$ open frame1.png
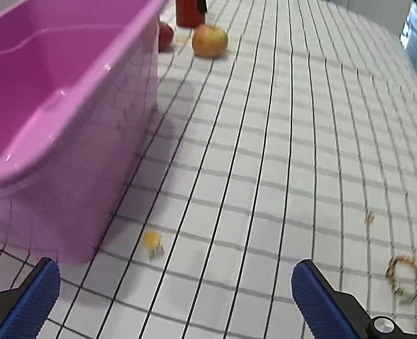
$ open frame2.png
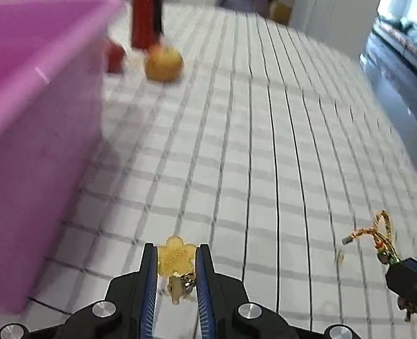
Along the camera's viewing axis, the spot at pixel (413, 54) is 418.0 cm out.
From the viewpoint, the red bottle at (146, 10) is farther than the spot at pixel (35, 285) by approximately 34.1 cm.
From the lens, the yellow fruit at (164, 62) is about 50.1 cm away.
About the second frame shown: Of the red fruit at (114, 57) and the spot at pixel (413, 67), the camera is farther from the spot at pixel (413, 67).
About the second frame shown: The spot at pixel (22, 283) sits 20.5 cm from the camera.
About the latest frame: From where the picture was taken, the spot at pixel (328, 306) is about 27.9 cm away.
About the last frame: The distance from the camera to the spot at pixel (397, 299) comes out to 29.5 cm.
